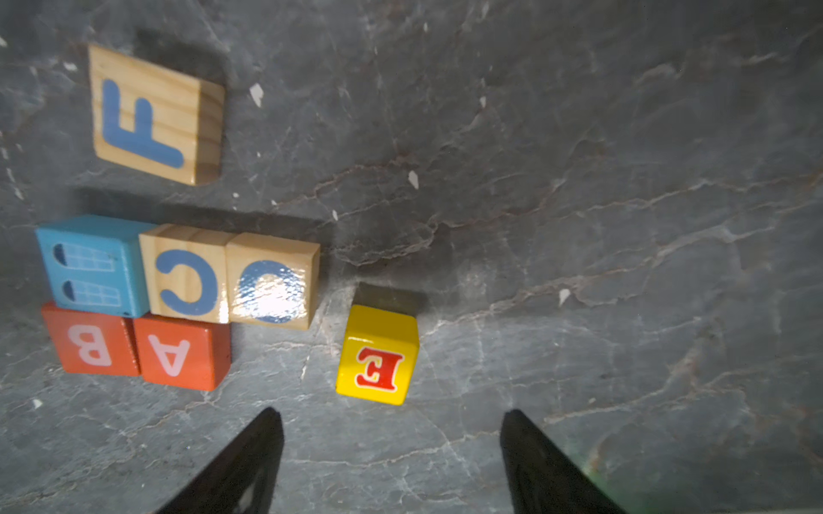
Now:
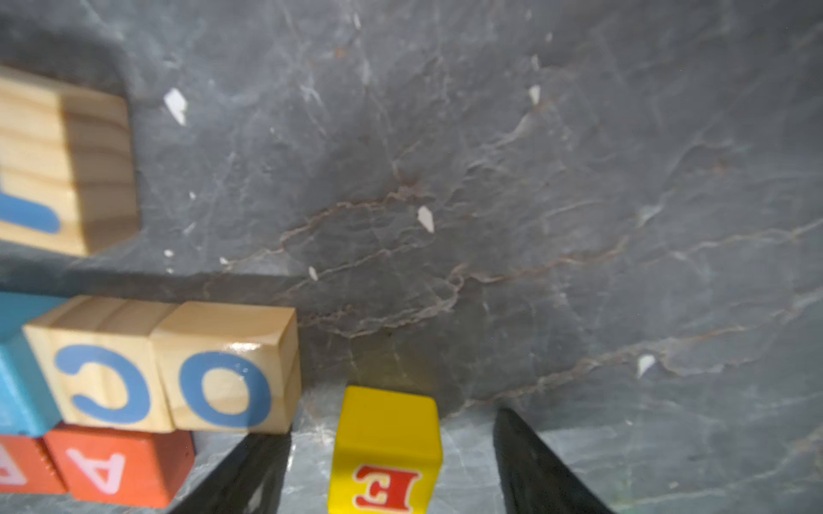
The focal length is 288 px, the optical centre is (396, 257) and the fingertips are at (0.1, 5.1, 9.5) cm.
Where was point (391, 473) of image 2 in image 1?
[383, 356]
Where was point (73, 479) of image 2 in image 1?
[147, 362]
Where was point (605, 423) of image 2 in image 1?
[539, 344]
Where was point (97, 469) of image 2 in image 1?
[167, 353]
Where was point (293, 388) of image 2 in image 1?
[314, 301]
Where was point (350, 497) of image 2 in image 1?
[353, 376]
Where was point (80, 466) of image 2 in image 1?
[155, 350]
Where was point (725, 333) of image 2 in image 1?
[615, 273]
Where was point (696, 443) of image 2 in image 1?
[605, 363]
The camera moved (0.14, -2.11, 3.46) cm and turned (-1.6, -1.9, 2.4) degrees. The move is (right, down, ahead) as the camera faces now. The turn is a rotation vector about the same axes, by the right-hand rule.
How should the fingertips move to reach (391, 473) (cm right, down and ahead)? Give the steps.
Match in image 1: (383, 356)
Lens distortion: small
Corrected for the turn = (383, 356) rotated by (1.6, 1.9, -2.4) degrees = (397, 347)
Disparity in y = 347 − 473 = -126 px
Pixels from centre = 347 − 257 = 90 px
Depth = (focal length × move down − pixels from centre × move ahead) ÷ disparity = (288 × (-2.11) − 90 × 3.46) ÷ (-126) = (-607.68 − 311.4) ÷ (-126) = -919.08 ÷ (-126) = 7.3 cm
Right of the camera ≈ -0.1 cm
Down from the camera ≈ 5.1 cm
Offset = (right, down, depth) − fingertips = (-0.1, 5.1, 7.3) − (0.1, 5.1, 9.5) = (-0.2, 0.0, -2.2) cm
Would the fingertips close on that exact spot? yes
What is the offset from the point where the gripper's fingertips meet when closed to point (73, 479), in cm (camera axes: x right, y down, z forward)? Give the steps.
Match in image 1: (147, 362)
Lens distortion: small
Corrected for the turn = (147, 362) rotated by (1.6, 1.9, -2.4) degrees = (170, 360)
Disparity in y = 360 − 479 = -119 px
Pixels from centre = 360 − 257 = 103 px
Depth = (focal length × move down − pixels from centre × move ahead) ÷ disparity = (288 × (-2.11) − 103 × 3.46) ÷ (-119) = (-607.68 − 356.38) ÷ (-119) = -964.06 ÷ (-119) = 8.1 cm
Right of the camera ≈ -9.1 cm
Down from the camera ≈ 5.9 cm
Offset = (right, down, depth) − fingertips = (-9.1, 5.9, 8.1) − (0.1, 5.1, 9.5) = (-9.2, 0.8, -1.4) cm
Would the fingertips close on that exact spot? no
